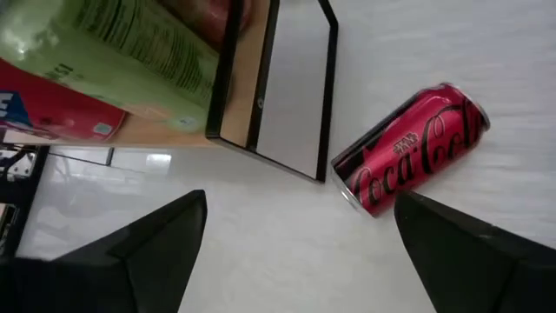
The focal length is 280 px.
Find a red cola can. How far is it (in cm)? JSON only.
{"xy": [433, 129], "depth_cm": 21.7}
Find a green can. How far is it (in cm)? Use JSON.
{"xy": [113, 48], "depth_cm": 13.7}
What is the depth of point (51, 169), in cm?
61.2
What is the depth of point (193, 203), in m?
0.09
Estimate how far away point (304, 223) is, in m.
0.32
